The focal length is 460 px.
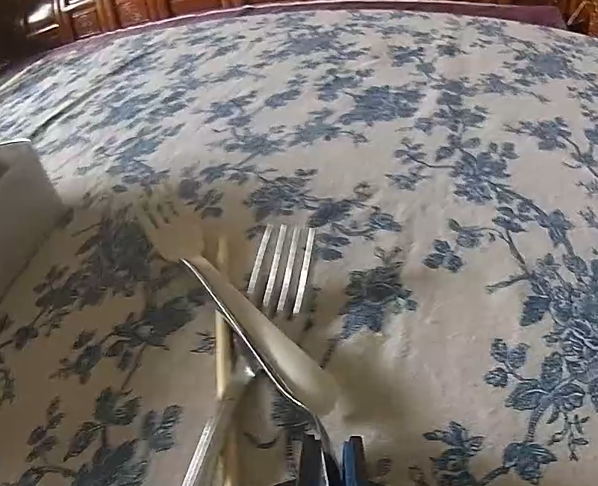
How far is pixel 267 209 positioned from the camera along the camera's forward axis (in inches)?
9.35

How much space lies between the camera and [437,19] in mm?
479

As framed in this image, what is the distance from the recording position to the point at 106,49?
2.059 feet

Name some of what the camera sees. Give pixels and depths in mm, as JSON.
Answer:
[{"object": "pale-handled fork", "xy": [271, 347], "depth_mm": 163}, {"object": "wooden chopstick", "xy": [224, 349], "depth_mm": 173}, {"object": "steel fork", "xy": [285, 272], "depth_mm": 193}]

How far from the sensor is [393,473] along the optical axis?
128 mm

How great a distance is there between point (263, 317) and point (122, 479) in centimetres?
8.2

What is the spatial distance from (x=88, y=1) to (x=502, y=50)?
1508 millimetres

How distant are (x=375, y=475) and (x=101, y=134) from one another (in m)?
0.350

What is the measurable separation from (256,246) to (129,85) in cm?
32.9

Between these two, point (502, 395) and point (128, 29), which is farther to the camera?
point (128, 29)

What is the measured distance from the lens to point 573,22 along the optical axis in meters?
0.796

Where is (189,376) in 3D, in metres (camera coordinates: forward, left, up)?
(0.169, 0.043, -0.050)

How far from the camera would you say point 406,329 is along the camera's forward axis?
0.169 metres

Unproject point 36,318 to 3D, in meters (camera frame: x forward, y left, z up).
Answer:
(0.210, 0.137, -0.032)

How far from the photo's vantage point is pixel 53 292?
0.222 metres

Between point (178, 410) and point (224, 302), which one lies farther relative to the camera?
point (224, 302)

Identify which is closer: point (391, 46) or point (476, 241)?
point (476, 241)

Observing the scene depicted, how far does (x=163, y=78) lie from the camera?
44.0cm
